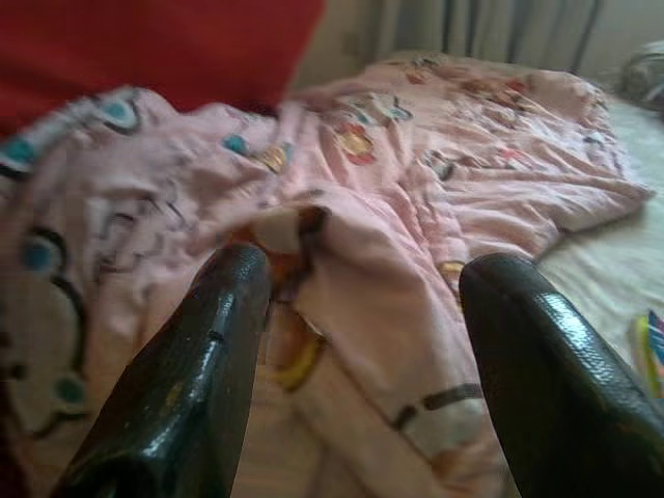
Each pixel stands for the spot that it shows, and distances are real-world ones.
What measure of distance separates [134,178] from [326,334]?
0.895 ft

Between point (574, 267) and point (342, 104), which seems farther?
point (342, 104)

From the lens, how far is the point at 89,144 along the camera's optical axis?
1.408 ft

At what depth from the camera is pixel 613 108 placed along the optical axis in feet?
3.653

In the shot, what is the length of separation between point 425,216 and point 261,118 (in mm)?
335

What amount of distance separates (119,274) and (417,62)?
3.485 ft

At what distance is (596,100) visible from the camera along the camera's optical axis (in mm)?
961

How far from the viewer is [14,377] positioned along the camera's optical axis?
1.336 ft

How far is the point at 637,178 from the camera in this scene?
2.375 feet

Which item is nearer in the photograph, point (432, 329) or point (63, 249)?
point (432, 329)

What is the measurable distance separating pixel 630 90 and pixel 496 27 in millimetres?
475

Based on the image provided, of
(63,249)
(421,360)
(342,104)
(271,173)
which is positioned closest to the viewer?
(421,360)

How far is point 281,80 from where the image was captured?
2.712ft

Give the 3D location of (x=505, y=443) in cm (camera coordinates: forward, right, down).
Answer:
(8.0, 3.3, 3.8)

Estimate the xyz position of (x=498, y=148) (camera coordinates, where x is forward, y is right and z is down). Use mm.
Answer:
(749, 296, -181)

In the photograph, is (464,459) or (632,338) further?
(632,338)

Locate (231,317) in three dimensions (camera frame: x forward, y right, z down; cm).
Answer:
(7.1, -1.7, 1.2)

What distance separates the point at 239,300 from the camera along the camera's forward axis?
76mm

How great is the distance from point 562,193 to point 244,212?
0.439 meters

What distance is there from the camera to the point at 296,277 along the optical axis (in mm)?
331

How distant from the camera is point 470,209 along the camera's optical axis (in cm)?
53.4

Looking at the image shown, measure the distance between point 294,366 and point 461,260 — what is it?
0.714ft

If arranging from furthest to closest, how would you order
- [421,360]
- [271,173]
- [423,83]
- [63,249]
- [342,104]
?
[423,83], [342,104], [271,173], [63,249], [421,360]
